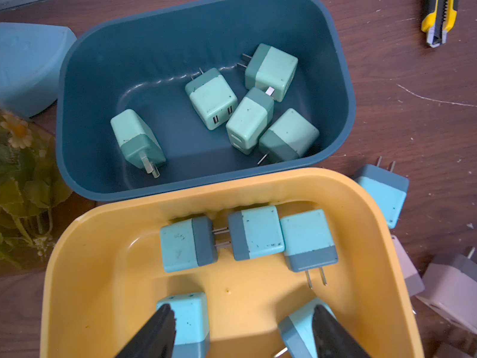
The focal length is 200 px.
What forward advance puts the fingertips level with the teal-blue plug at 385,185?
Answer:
~102 mm
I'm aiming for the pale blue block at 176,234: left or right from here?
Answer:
left
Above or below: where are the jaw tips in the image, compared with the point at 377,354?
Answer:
above
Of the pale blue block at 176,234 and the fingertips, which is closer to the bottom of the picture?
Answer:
the fingertips
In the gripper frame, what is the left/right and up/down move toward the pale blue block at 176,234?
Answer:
left by 57 mm and down by 25 mm
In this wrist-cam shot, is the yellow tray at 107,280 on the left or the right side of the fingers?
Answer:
left
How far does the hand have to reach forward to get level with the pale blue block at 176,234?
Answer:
~85 mm
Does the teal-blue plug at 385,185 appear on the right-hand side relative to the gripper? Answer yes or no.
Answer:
yes
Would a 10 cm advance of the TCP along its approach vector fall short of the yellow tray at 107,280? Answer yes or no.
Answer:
no
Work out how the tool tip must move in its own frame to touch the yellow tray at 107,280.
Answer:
left by 126 mm, down by 66 mm and forward by 73 mm
